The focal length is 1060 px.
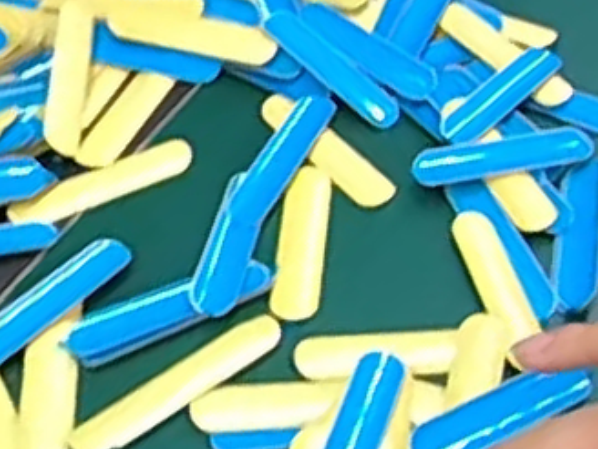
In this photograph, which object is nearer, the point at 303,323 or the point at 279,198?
the point at 303,323

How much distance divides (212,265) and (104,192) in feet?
0.17

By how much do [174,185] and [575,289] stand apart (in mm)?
138

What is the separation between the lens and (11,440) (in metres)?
0.31

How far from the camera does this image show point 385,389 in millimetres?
303

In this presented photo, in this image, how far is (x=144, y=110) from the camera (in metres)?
0.39

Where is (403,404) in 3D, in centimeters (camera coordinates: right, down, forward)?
(3.1, 5.2, 30.4)

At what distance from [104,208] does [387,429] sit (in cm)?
12.5

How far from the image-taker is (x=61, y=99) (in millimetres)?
382

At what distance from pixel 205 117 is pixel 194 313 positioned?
0.287 ft

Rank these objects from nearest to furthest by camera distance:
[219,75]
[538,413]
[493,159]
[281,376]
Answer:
[538,413], [281,376], [493,159], [219,75]

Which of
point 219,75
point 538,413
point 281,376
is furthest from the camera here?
point 219,75

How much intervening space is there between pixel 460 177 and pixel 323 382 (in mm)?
90

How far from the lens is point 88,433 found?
30.6 cm

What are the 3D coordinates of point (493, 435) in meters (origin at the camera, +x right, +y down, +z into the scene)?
(0.053, 0.057, 0.282)

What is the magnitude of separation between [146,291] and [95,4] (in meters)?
0.13

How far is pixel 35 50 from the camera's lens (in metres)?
0.39

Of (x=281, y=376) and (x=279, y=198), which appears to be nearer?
(x=281, y=376)

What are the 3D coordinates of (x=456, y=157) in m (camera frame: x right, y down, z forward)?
(0.054, -0.023, 0.358)

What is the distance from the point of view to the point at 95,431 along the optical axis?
1.005 feet

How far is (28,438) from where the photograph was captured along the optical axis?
1.008ft

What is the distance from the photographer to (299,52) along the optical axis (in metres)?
0.39

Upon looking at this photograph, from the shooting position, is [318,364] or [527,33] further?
[527,33]
